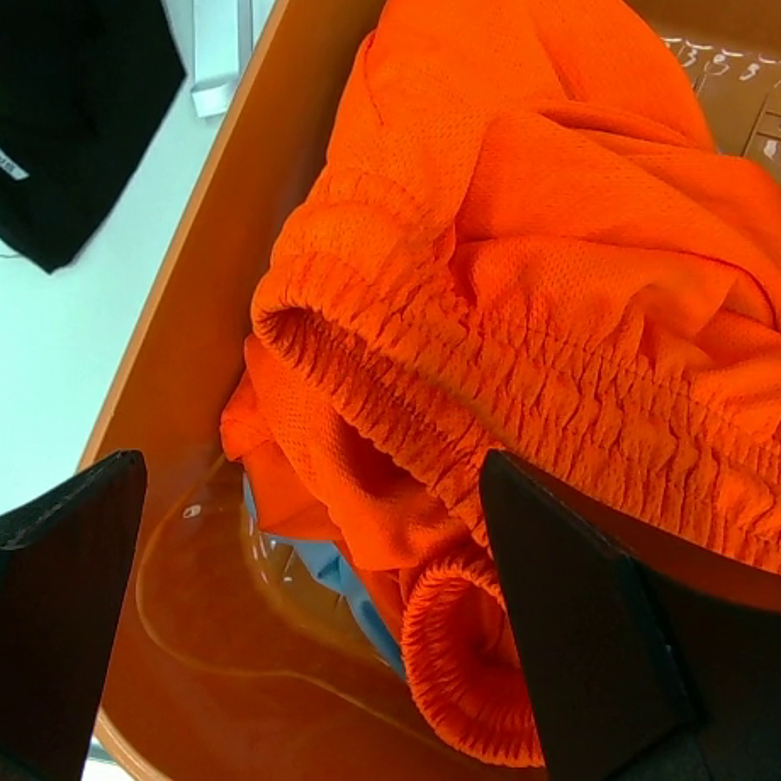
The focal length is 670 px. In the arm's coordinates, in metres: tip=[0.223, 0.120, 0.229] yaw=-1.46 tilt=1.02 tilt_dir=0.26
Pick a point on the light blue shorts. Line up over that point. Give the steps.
Light blue shorts: at (362, 603)
Going straight down, the gripper lands at: (363, 467)
Error right in the image ≈ -0.018 m
Error up in the image ≈ -0.060 m
Image right, in the arm's axes = (cos(yaw), sin(yaw)) = (cos(-1.46), sin(-1.46)) = (0.111, -0.994)
Image up, in the arm's axes = (-sin(yaw), cos(yaw)) = (0.994, 0.111)
Move = error right * image right + error up * image up = -0.018 * (0.111, -0.994) + (-0.060) * (0.994, 0.111) = (-0.062, 0.011) m
New position = tip + move = (0.223, 0.120) + (-0.062, 0.011) = (0.161, 0.131) m
Distance to move = sqrt((-0.062)^2 + 0.011^2) = 0.063 m
Lined up already (within 0.02 m)? 0.063 >= 0.02, so no
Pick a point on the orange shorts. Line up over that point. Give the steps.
Orange shorts: at (566, 255)
Going straight down, the gripper lands at: (363, 467)
Error right in the image ≈ 0.060 m
Error up in the image ≈ 0.055 m
Image right, in the arm's axes = (cos(yaw), sin(yaw)) = (cos(-1.46), sin(-1.46)) = (0.111, -0.994)
Image up, in the arm's axes = (-sin(yaw), cos(yaw)) = (0.994, 0.111)
Move = error right * image right + error up * image up = 0.060 * (0.111, -0.994) + 0.055 * (0.994, 0.111) = (0.061, -0.054) m
New position = tip + move = (0.223, 0.120) + (0.061, -0.054) = (0.284, 0.066) m
Distance to move = sqrt(0.061^2 + (-0.054)^2) = 0.081 m
Lined up already (within 0.02 m)? 0.081 >= 0.02, so no
